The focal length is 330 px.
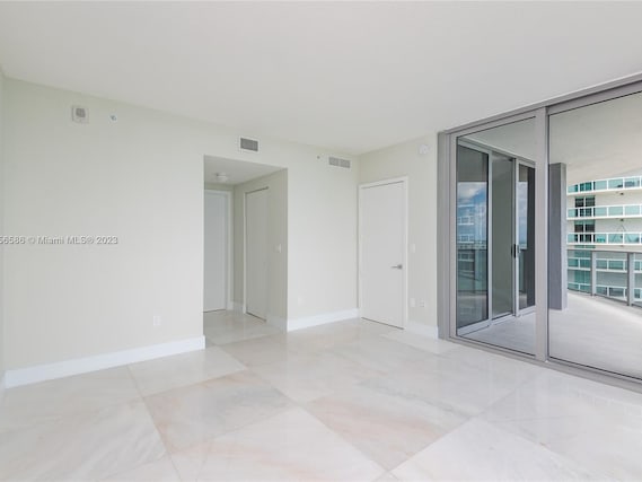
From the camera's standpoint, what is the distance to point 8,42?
8.31ft

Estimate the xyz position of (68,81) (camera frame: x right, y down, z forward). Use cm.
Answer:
(-230, -145, 313)

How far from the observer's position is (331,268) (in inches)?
210

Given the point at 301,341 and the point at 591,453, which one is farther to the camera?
the point at 301,341

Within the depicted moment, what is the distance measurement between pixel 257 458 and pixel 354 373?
144 centimetres

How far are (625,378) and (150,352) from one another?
15.3ft

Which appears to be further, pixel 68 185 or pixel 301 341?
pixel 301 341

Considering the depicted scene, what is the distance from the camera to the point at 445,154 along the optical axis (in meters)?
4.32

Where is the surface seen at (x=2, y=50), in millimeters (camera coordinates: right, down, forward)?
(-2418, -1453, 2637)

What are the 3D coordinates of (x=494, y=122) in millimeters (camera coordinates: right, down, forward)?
(2025, -1377, 3792)

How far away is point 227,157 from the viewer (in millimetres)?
4278

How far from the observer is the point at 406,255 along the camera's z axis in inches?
189

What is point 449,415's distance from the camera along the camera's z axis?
7.93 feet

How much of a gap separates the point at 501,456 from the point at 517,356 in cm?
193

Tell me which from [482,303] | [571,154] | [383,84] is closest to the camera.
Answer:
[383,84]

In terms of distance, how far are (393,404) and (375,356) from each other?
113 centimetres

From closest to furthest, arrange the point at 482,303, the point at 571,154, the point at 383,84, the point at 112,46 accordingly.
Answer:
the point at 112,46 → the point at 383,84 → the point at 571,154 → the point at 482,303

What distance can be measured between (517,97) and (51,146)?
4.53 m

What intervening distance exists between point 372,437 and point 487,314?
11.3 feet

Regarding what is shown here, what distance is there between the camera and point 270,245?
5.33 m

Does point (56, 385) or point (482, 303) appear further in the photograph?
point (482, 303)

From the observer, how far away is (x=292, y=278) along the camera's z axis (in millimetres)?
4915

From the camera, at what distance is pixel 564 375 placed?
3126 millimetres
